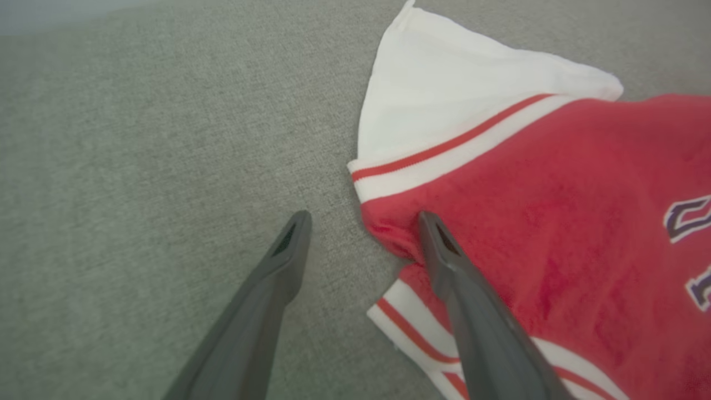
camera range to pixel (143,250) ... 3.4 in.
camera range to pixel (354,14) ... 6.3 in.
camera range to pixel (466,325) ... 2.7 in.
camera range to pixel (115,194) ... 3.6 in.
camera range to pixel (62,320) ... 3.0 in.
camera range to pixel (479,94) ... 5.6 in.
